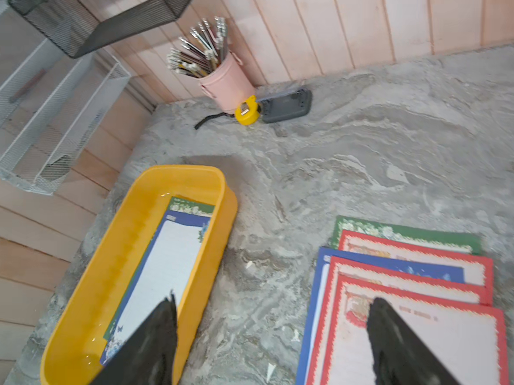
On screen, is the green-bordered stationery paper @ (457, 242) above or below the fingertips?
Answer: Above
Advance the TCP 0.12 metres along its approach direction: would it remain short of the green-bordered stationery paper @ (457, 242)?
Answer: Yes
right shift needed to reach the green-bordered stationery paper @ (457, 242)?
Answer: Yes
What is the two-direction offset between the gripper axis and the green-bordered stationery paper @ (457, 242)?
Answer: 0.211 metres to the right and 0.153 metres down
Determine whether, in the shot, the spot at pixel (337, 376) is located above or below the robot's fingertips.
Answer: Below
